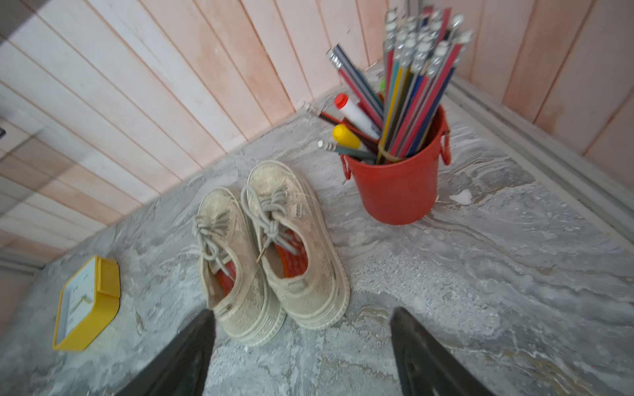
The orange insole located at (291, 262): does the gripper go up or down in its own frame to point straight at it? down
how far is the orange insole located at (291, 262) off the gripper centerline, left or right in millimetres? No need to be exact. 16 mm left
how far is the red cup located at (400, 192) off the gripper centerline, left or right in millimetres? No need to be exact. 94 mm right
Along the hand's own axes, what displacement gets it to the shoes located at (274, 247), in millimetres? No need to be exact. 36 mm left, then 80 mm down, then 144 mm forward
